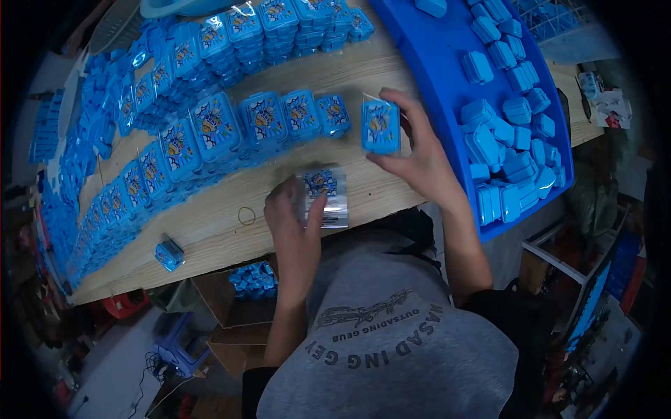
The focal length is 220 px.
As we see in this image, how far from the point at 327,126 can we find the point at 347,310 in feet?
0.788

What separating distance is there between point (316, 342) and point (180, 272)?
1.244 ft

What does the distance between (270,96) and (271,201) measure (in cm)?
12.9

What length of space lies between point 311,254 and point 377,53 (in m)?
0.343

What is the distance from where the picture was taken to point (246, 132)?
187 mm

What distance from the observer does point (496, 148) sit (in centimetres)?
24.6

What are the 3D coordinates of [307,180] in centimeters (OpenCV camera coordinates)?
(-4.0, -5.4, 30.9)

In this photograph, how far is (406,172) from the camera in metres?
0.217

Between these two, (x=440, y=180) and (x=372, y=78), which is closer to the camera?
(x=440, y=180)

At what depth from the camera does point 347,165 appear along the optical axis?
33.3 centimetres

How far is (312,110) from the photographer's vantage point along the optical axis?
229 millimetres

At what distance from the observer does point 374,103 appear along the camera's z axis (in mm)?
204

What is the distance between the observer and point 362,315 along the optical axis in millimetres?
228

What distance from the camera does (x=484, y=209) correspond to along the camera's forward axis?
26.5 centimetres

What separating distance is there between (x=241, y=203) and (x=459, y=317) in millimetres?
364

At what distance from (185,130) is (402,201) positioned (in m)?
0.323

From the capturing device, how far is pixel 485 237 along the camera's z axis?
0.920 ft

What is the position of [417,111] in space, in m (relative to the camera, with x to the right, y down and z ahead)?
(0.083, -0.107, 0.187)

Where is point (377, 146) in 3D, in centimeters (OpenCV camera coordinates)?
(4.5, -7.6, 21.6)
